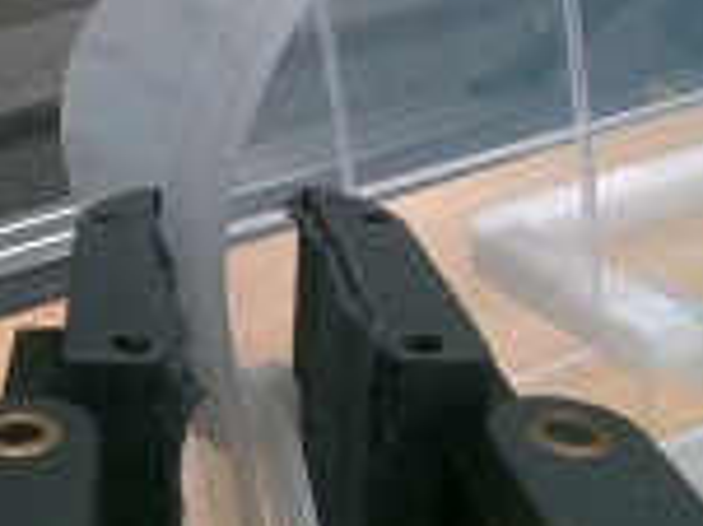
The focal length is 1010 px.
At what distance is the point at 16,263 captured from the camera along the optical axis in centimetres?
119.6

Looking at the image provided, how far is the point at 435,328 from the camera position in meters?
0.09

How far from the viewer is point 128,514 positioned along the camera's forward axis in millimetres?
80

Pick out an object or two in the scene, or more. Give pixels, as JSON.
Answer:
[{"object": "lid", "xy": [235, 197]}]

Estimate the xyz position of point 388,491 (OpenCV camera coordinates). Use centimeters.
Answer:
(0.3, 1.8, 8.3)

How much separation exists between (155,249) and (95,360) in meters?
0.02

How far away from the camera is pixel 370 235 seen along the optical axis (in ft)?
0.34

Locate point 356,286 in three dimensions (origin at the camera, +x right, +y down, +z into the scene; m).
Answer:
(0.000, 0.002, 0.091)

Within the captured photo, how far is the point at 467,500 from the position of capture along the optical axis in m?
0.08

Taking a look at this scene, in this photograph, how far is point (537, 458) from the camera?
0.07 m

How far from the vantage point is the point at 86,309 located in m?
0.08

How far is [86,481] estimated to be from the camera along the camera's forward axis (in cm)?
6.5
